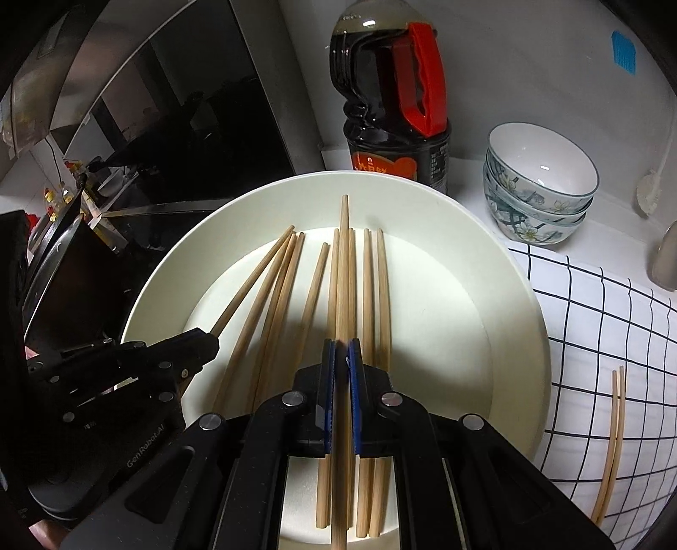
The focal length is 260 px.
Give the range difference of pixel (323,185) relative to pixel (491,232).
7.1 cm
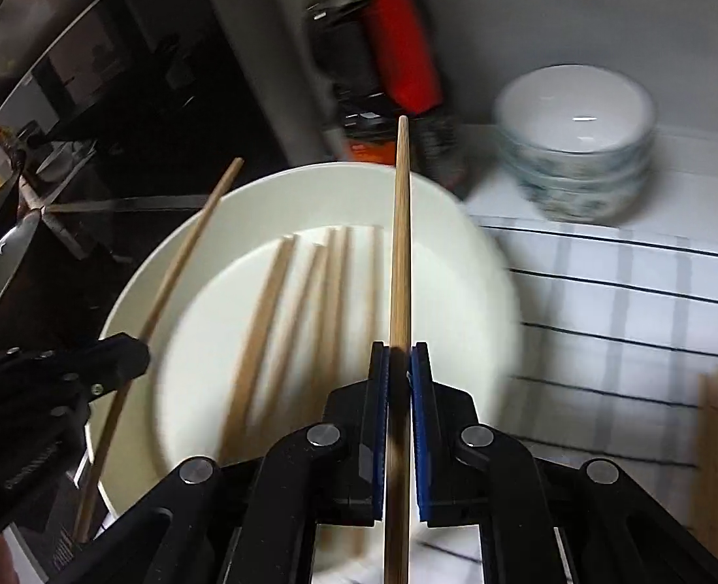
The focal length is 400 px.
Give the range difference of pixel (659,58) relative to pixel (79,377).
7.9 cm
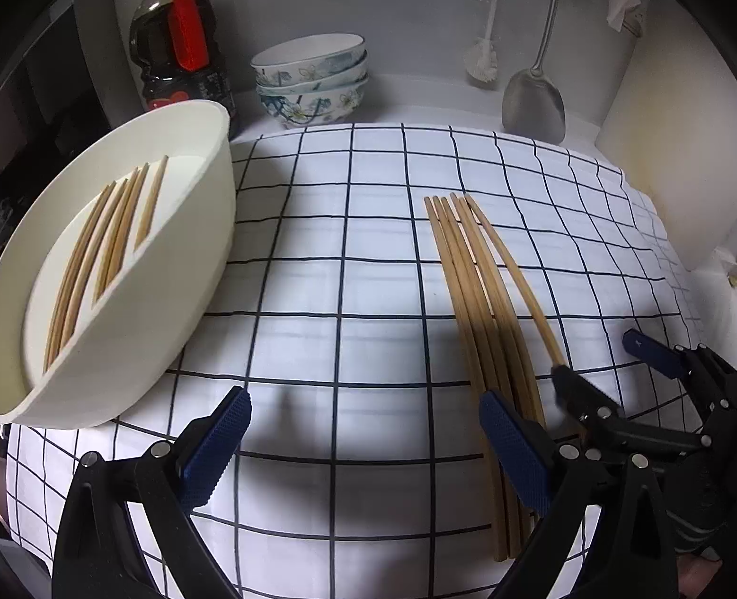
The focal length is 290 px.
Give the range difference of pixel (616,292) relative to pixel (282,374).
3.3 cm
